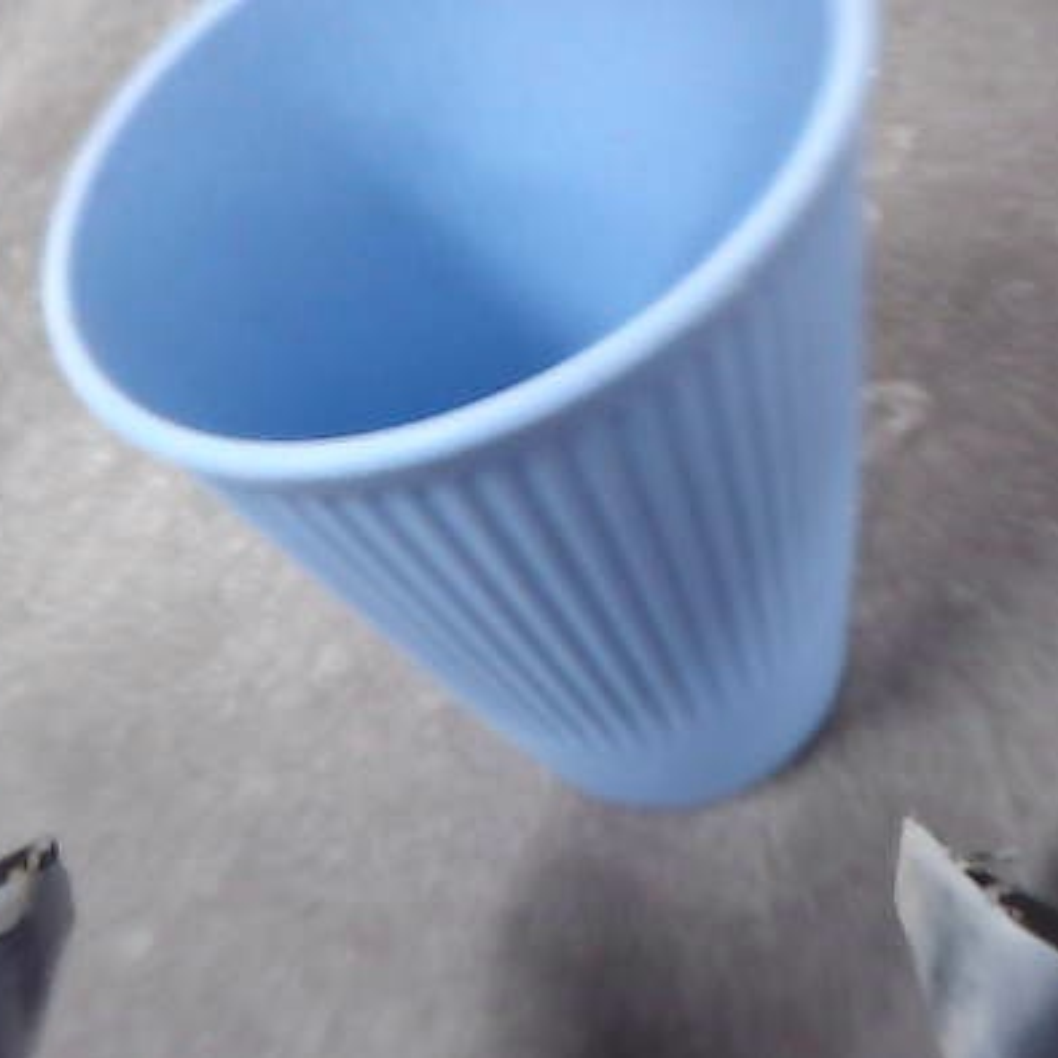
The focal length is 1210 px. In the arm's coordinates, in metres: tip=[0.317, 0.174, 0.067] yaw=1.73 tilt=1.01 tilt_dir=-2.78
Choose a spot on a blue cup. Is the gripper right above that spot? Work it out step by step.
Blue cup: at (479, 288)
Going straight down, the gripper lands at: (599, 1018)
Error right in the picture ≈ 0.000 m
Error up in the picture ≈ 0.084 m
Picture right, in the arm's axes = (cos(yaw), sin(yaw)) = (cos(1.73), sin(1.73)) = (-0.159, 0.987)
Picture up, in the arm's axes = (-sin(yaw), cos(yaw)) = (-0.987, -0.159)
Move = error right * picture right + error up * picture up = 0.000 * (-0.159, 0.987) + 0.084 * (-0.987, -0.159) = (-0.083, -0.013) m
Target = tip + move = (0.317, 0.174) + (-0.083, -0.013) = (0.234, 0.161) m
Distance to move = sqrt((-0.083)^2 + (-0.013)^2) = 0.084 m
Lined up (within 0.02 m)? 0.084 >= 0.02, so no
